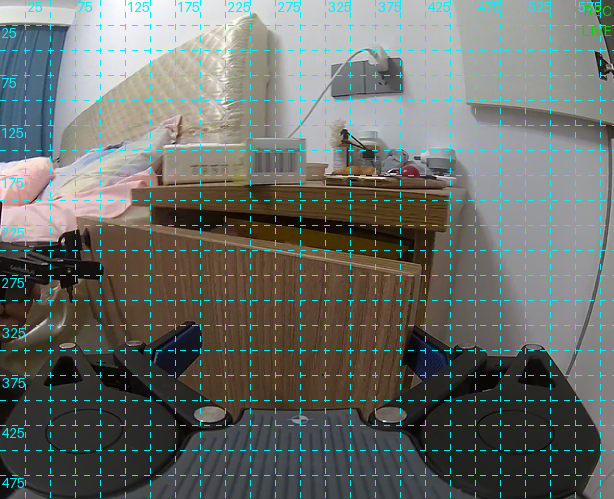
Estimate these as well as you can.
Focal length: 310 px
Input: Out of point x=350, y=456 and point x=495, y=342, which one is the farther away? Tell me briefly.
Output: Farther: point x=495, y=342
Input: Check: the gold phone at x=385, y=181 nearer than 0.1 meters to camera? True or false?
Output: false
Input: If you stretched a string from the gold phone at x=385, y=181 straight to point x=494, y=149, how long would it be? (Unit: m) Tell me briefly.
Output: roughly 0.456 meters
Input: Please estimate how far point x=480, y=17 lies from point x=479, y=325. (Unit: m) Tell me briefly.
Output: Around 0.664 meters.
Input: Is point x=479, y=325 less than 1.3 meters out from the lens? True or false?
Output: true
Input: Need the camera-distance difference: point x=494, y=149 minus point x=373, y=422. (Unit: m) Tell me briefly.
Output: About 0.445 meters further away.
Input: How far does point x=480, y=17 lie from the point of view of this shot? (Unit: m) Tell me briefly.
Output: Maybe 0.416 meters.
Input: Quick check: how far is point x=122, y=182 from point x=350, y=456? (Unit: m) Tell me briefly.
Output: It comes to 0.649 meters.
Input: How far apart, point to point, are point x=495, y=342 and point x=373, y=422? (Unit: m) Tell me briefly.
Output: Somewhere around 0.676 meters.
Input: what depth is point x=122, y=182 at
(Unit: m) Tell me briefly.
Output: About 0.536 meters from the camera.
